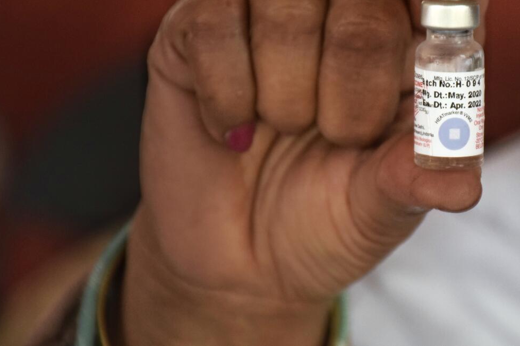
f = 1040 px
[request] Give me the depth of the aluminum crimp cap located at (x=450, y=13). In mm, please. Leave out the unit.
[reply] 238
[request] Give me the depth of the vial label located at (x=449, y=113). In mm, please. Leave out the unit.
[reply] 239
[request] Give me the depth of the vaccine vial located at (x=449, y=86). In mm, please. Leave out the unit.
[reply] 238
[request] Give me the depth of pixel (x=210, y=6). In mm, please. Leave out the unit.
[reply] 255
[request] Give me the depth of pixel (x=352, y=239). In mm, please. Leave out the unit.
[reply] 283
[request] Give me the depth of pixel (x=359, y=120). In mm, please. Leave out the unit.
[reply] 266
